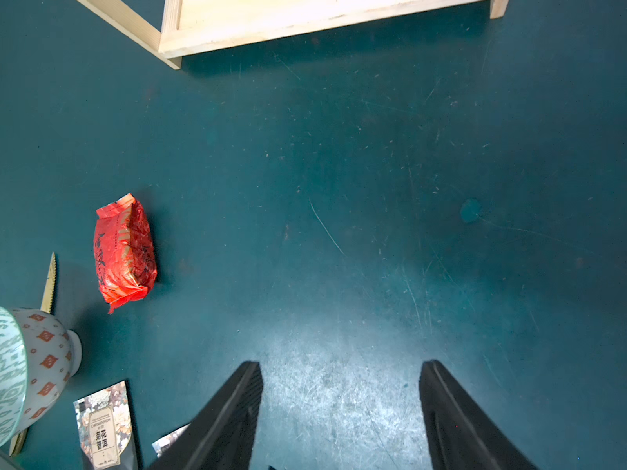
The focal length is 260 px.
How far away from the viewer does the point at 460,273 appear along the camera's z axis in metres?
0.171

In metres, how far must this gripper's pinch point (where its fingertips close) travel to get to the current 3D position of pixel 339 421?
0.127

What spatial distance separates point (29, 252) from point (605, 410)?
1.897ft

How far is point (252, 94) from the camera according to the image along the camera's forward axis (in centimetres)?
25.3

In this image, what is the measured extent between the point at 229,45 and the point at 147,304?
0.812 feet

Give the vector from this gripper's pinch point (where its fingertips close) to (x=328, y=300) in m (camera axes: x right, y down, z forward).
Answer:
(0.005, -0.001, 0.110)

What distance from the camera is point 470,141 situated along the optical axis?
0.175 meters

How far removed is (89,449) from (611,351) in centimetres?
44.5

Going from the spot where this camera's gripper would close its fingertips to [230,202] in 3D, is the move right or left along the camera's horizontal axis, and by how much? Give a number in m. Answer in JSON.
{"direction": "left", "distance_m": 0.084}

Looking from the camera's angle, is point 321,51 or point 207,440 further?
point 321,51

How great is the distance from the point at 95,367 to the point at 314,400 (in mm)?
251

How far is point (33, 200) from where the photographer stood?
37.7 cm

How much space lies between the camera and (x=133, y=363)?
28.1 centimetres

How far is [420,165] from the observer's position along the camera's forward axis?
18.7cm

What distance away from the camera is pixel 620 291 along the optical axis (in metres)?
0.138

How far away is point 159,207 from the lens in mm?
286

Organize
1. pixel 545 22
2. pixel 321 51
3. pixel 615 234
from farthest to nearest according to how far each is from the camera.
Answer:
pixel 321 51 > pixel 545 22 > pixel 615 234

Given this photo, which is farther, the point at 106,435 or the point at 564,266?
the point at 106,435

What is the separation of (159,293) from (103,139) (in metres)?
0.197

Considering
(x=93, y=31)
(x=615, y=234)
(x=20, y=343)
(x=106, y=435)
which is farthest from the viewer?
(x=93, y=31)

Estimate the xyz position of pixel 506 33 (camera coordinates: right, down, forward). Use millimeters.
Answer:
(135, -132, 172)

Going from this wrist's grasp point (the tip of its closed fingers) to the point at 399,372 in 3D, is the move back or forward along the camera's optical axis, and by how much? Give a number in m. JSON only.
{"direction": "forward", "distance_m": 0.085}

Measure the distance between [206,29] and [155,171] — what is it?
14.1cm

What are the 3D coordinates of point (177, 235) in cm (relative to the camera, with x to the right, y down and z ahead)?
(-13.3, 0.0, 27.3)

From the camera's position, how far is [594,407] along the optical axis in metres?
0.139

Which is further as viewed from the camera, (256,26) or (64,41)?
(64,41)

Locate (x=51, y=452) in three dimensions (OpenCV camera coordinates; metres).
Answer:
(-0.283, 0.220, 0.316)
